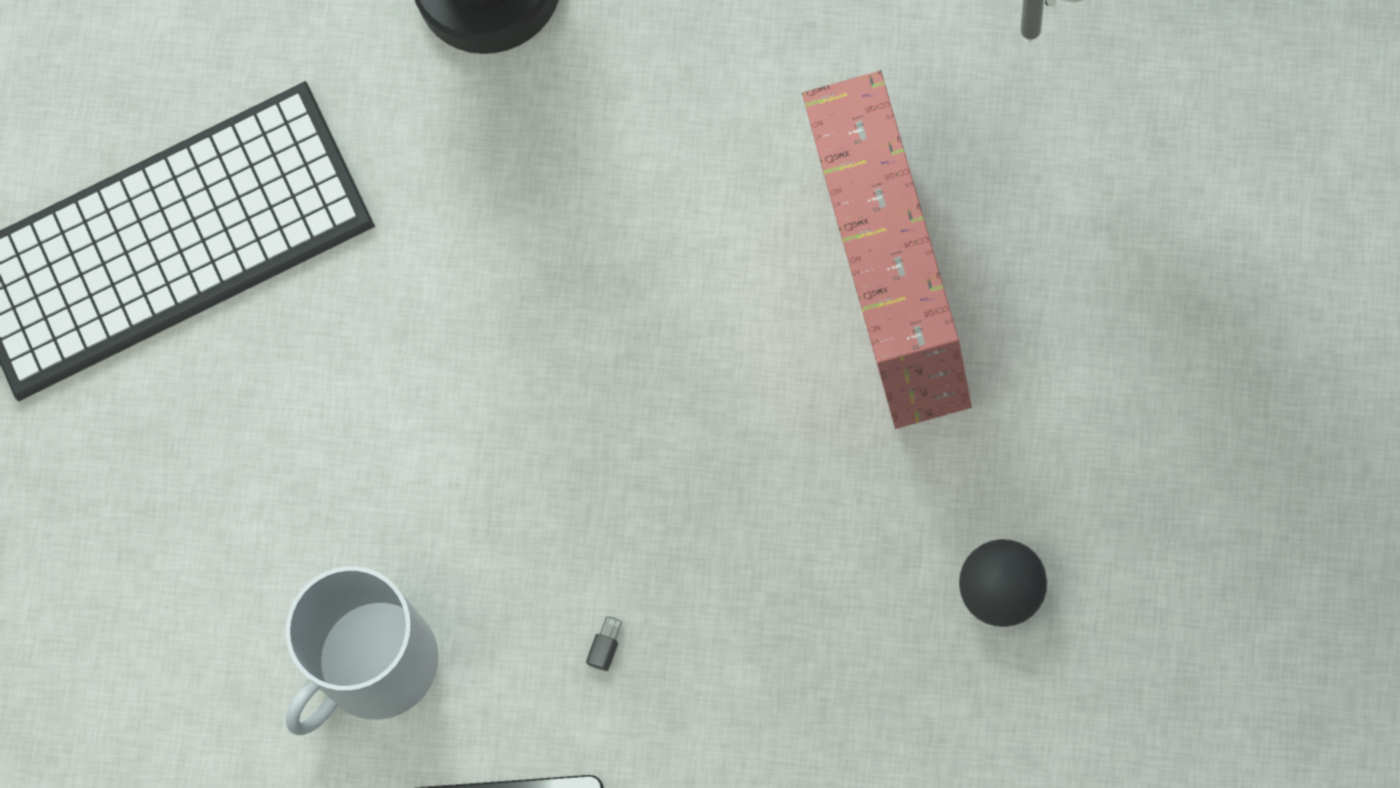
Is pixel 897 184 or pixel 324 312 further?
pixel 324 312

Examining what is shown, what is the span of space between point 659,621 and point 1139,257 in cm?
44.3

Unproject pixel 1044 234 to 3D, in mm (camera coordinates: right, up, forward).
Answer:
(255, 118, 2721)

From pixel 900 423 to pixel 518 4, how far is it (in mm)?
439

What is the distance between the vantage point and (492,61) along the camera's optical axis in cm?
281.6

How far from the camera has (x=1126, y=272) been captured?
270.5cm

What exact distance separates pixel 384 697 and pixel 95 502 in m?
0.296

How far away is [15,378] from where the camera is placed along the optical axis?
2775 millimetres

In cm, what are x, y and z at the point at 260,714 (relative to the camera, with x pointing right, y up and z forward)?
(-32.2, -23.5, 269.1)

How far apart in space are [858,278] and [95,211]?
2.056ft

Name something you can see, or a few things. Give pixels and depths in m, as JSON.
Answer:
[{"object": "box", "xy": [888, 249], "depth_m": 2.555}, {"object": "mug", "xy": [358, 648], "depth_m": 2.692}]

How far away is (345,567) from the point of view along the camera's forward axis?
102.58 inches

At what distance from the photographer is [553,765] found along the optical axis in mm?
2653

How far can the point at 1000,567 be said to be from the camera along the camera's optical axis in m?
2.589

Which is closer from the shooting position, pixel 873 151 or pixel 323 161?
pixel 873 151

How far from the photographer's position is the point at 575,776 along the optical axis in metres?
2.641

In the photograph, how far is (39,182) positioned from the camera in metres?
2.834

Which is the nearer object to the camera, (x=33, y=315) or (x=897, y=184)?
(x=897, y=184)
